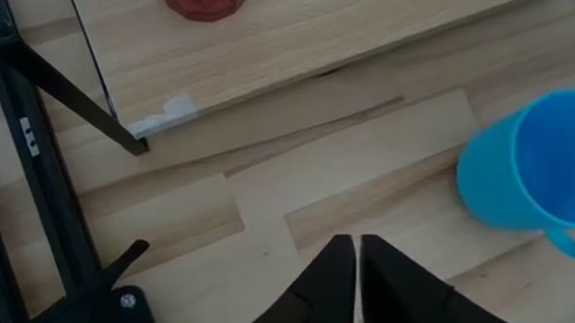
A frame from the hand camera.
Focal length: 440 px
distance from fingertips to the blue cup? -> roughly 28.2 cm
